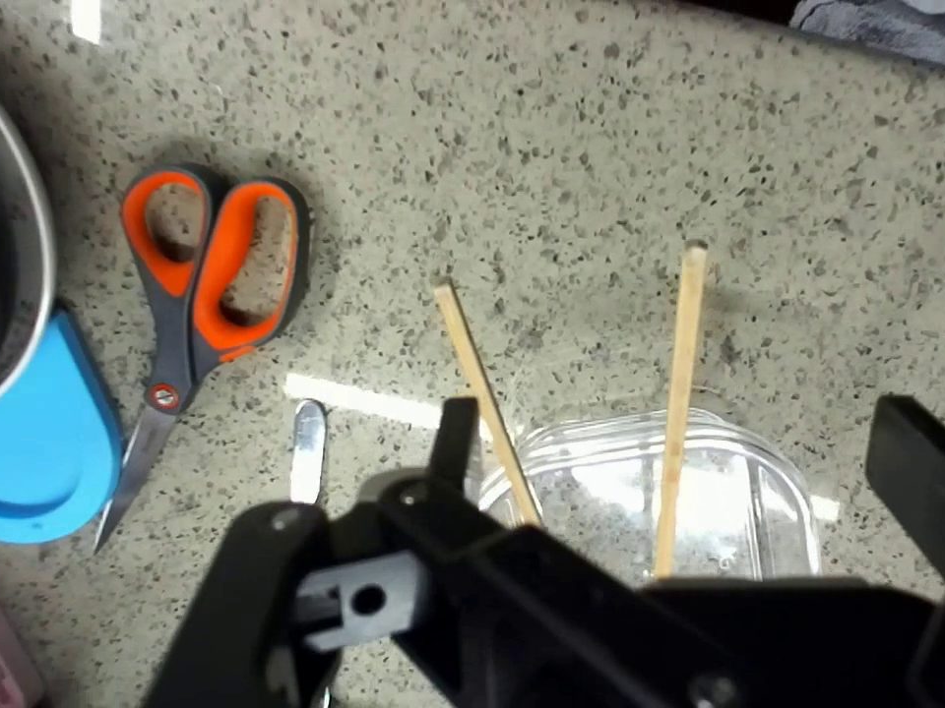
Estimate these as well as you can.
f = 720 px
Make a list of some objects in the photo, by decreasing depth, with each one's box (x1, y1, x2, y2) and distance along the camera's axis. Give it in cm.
1. silver butter knife: [290, 399, 327, 503], 32.2 cm
2. clear plastic container: [478, 408, 820, 585], 32.0 cm
3. wooden chopstick: [434, 278, 542, 526], 30.0 cm
4. orange and gray scissors: [94, 164, 310, 553], 29.8 cm

